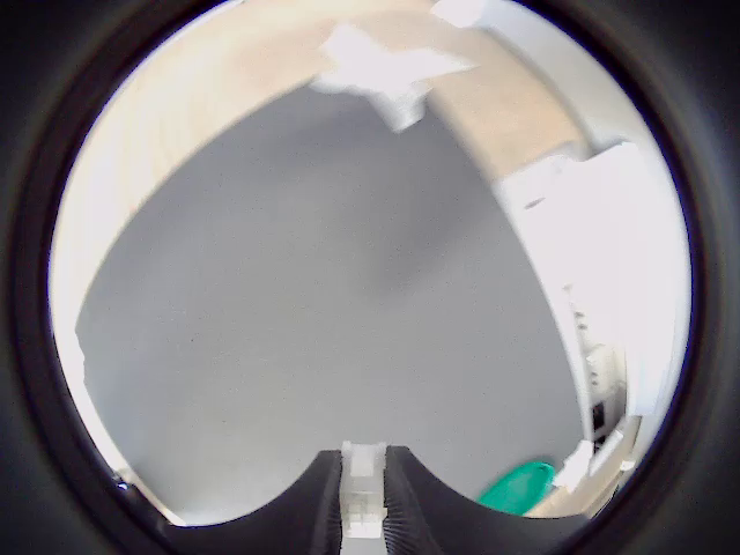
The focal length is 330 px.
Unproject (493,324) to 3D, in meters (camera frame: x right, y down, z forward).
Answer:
(0.063, 0.020, 0.164)

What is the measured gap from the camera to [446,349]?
161 millimetres

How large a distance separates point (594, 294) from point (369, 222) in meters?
0.17

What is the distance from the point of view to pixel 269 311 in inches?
5.98

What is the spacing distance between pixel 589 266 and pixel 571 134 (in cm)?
10.7

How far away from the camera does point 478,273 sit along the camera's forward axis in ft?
0.53

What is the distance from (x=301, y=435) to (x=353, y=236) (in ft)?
0.35

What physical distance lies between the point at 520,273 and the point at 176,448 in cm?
24.8

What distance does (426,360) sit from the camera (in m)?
0.16

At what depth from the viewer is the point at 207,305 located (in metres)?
0.15

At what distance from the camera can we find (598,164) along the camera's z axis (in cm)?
16.1

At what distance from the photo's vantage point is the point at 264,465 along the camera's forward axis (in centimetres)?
15.2

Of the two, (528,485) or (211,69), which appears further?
(528,485)

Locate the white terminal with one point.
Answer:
(363, 491)

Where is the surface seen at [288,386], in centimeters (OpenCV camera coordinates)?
(-4.3, 5.0, 15.4)

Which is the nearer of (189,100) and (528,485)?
(189,100)

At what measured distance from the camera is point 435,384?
0.529 ft
